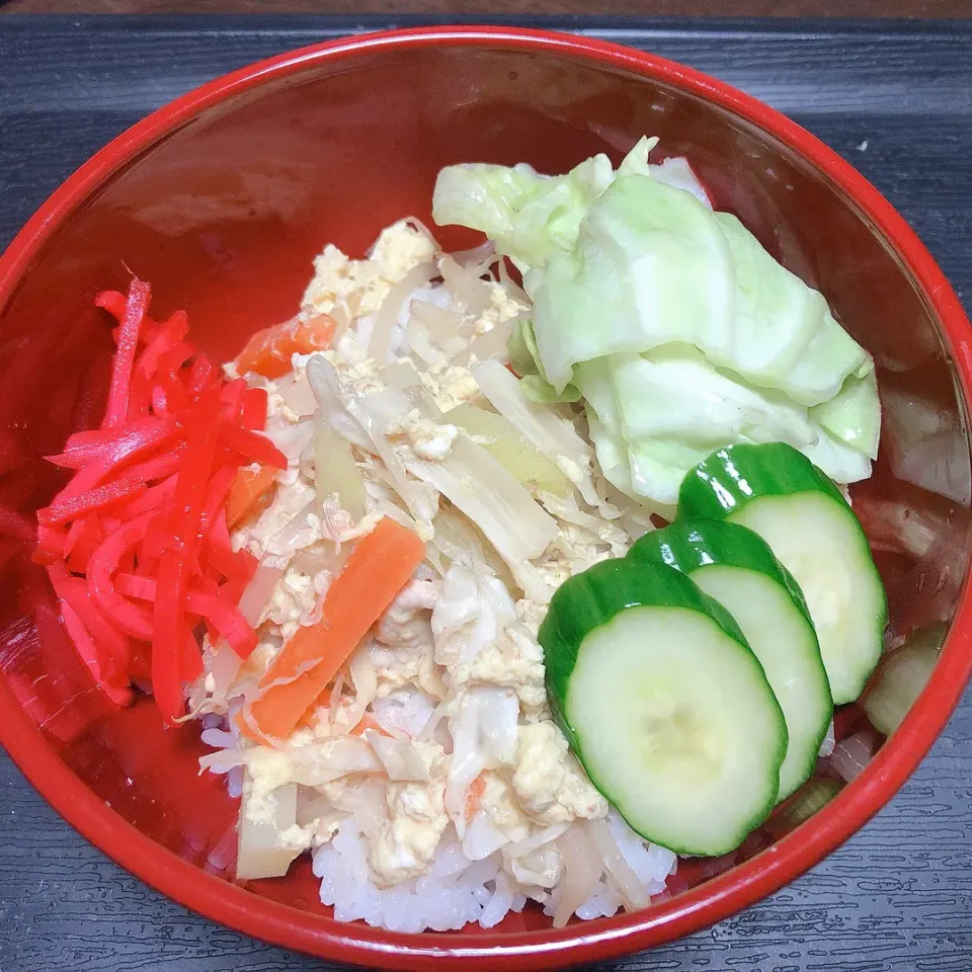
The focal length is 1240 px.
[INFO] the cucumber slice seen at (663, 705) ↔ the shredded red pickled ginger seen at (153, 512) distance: 8.2 cm.
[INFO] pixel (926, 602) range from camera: 18.1 cm.
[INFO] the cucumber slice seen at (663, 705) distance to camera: 16.7 cm.
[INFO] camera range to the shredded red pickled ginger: 18.9 cm.
